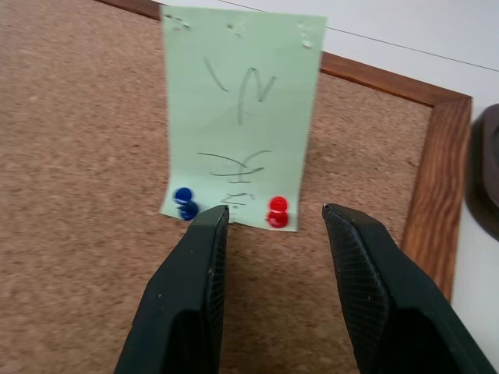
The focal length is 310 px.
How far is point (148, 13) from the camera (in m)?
0.202
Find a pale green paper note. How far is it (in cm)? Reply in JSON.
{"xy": [243, 68], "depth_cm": 9.5}
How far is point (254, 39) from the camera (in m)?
0.091
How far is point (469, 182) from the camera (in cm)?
13.5
